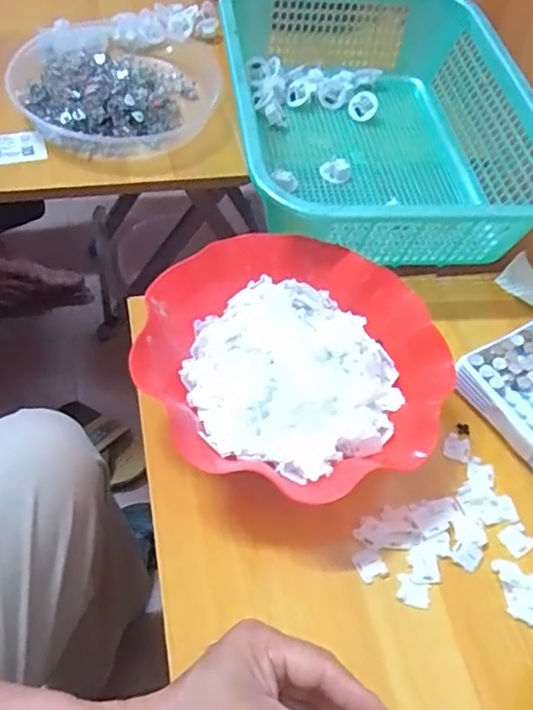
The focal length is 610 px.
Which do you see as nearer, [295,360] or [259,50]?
[295,360]

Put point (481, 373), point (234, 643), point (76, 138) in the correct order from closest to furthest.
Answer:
1. point (234, 643)
2. point (481, 373)
3. point (76, 138)

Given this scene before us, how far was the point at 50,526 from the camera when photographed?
42.3 centimetres

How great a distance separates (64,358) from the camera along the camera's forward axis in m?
1.199

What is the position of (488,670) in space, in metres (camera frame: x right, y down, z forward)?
(0.142, 0.203, 0.400)

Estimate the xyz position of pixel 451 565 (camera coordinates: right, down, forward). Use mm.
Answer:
(128, 147, 434)

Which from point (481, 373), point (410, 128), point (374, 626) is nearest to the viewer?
point (374, 626)

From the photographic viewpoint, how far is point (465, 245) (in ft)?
1.905

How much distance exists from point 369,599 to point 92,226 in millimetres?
1016

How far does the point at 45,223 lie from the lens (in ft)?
4.049

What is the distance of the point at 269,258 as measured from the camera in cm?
52.3

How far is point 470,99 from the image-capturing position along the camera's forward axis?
713 mm

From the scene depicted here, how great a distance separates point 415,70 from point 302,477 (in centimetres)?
60.4

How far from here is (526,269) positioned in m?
0.618

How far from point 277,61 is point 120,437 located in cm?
58.8

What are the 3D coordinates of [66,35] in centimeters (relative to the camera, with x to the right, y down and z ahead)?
(-24.6, -39.0, 73.4)

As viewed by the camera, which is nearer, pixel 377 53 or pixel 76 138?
pixel 76 138

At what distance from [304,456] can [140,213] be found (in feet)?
2.910

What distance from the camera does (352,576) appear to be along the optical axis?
0.420 meters

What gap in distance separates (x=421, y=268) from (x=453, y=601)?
315 millimetres

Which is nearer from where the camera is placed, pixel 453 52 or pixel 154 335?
pixel 154 335

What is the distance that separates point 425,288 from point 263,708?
40.7cm

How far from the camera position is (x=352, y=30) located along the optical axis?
764mm
